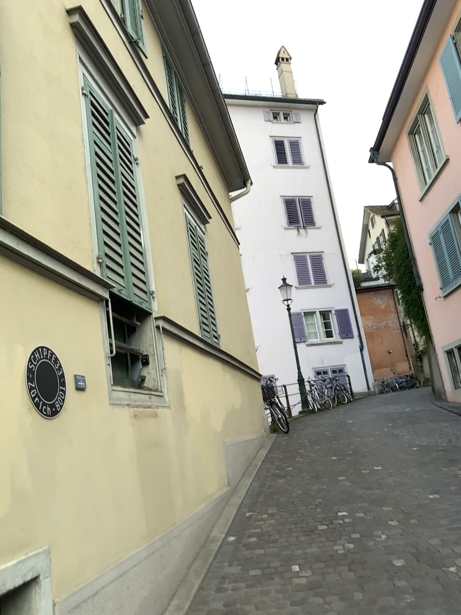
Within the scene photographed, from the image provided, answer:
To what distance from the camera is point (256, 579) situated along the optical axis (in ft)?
11.8

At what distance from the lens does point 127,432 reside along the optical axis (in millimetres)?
3268

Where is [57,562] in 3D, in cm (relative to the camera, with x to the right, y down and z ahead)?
(-75, 111, 223)

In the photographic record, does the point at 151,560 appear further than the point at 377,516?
No

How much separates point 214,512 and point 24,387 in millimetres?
3069

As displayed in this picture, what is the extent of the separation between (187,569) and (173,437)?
3.15 feet

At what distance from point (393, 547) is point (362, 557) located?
280mm

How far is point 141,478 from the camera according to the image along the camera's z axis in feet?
10.9

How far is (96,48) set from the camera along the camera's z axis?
404 centimetres

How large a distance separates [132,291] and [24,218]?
1.57 meters

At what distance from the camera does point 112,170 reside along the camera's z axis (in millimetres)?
4012

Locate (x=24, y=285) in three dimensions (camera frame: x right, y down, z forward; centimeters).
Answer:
(-98, -9, 243)

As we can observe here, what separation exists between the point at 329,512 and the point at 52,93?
13.6ft

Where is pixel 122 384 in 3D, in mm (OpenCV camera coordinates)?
(-785, 566, 3707)

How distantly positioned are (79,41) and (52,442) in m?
2.89

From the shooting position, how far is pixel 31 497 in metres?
2.16

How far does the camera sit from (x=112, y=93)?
4.32 meters

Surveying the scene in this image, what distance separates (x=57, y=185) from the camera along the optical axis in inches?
118

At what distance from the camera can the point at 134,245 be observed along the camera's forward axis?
4262mm
